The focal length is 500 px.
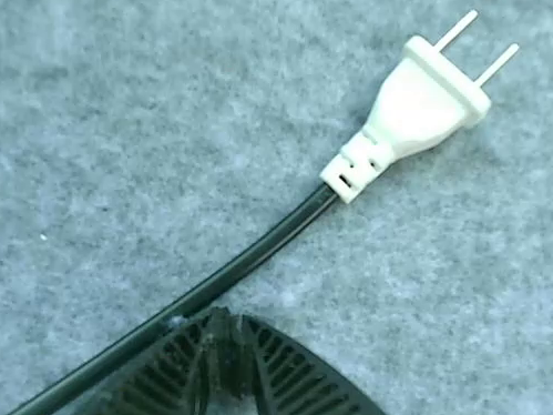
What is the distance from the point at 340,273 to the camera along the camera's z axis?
12.1 centimetres

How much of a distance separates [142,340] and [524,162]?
0.103m

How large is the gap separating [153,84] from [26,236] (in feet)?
0.153

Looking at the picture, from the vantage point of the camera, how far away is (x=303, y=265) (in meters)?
0.120

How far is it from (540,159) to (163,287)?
0.098 meters

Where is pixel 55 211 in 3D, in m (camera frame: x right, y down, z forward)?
(-0.052, 0.001, 0.118)

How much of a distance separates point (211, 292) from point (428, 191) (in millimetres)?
58

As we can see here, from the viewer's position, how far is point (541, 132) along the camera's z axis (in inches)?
4.99

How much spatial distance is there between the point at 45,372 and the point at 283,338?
57mm

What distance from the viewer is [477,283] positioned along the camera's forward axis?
12.3 centimetres

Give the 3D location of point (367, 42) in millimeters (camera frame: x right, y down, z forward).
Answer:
(22, -41, 125)

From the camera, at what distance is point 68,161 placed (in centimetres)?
11.9

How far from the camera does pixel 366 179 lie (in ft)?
0.383

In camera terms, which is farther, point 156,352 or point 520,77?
point 520,77

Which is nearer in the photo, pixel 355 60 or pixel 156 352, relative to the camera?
pixel 156 352

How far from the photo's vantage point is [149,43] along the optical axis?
0.399ft

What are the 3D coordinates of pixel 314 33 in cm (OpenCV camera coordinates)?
(0.9, -4.2, 12.5)

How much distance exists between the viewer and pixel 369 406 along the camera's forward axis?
8.8cm

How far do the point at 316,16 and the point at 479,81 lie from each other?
0.043m

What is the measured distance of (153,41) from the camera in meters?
0.122
